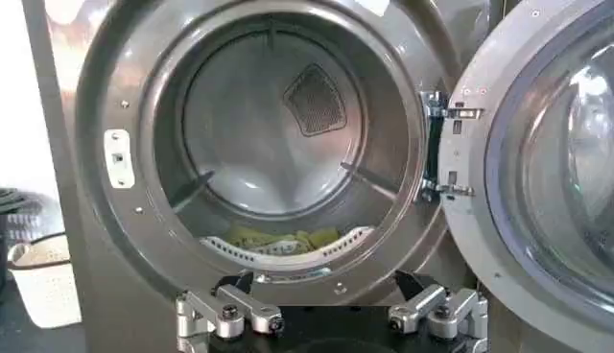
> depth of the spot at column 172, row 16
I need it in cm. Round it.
About 22cm.
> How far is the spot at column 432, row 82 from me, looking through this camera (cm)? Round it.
About 24cm.
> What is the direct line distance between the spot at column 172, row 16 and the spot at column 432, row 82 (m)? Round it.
About 0.19m.
